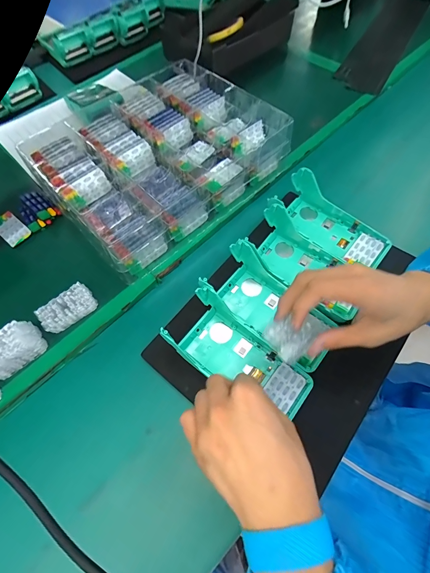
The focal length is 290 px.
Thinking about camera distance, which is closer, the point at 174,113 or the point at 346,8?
the point at 174,113

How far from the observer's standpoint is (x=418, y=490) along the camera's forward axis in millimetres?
283

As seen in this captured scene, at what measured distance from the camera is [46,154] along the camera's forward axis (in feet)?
1.46

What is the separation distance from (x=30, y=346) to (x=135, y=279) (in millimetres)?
148

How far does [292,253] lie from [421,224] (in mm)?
708

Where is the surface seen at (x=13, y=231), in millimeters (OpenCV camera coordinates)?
(-314, -86, 453)

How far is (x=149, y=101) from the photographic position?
1.618ft

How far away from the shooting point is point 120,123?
46.7 centimetres

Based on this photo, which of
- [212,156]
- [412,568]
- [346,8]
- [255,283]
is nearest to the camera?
[412,568]

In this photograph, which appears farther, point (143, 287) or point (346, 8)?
point (346, 8)

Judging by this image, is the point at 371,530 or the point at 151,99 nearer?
the point at 371,530

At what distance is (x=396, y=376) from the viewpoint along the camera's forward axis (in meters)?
0.41

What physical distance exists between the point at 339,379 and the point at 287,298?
0.13m

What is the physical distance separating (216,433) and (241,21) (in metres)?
0.80

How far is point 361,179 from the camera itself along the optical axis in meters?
0.86

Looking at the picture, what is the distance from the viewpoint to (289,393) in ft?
1.10

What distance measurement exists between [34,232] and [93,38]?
53.0cm

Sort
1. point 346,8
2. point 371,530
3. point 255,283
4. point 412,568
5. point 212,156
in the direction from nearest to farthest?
point 412,568
point 371,530
point 255,283
point 212,156
point 346,8

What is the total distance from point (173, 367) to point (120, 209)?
253 mm

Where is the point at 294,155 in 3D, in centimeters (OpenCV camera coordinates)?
(13.7, -22.7, 50.1)

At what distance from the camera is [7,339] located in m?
0.33

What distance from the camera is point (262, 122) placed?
18.15 inches

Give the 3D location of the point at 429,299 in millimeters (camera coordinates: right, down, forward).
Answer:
(201, 12, 272)
